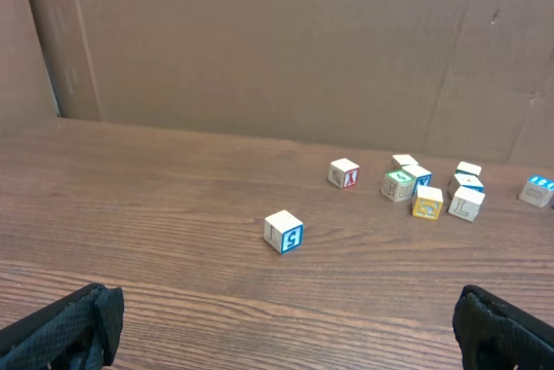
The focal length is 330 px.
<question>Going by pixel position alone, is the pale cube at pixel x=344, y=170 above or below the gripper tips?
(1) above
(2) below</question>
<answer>1</answer>
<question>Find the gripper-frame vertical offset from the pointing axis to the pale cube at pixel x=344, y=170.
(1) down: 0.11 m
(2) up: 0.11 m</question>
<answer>1</answer>
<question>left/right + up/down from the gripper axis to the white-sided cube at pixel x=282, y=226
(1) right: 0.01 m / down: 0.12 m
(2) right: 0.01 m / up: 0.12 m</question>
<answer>1</answer>
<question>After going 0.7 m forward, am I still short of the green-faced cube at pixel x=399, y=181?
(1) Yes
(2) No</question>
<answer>2</answer>
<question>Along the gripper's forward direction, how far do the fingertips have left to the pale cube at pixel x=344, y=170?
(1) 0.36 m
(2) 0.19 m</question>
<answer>1</answer>
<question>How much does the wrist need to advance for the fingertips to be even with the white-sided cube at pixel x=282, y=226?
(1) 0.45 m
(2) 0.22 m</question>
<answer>2</answer>
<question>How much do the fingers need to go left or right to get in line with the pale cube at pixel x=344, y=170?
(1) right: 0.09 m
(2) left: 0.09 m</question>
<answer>1</answer>
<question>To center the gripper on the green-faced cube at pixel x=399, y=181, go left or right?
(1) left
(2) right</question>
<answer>2</answer>
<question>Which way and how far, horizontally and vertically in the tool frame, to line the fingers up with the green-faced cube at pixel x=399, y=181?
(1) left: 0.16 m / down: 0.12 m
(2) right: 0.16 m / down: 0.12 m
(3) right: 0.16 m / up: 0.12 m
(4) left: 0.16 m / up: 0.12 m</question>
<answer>2</answer>
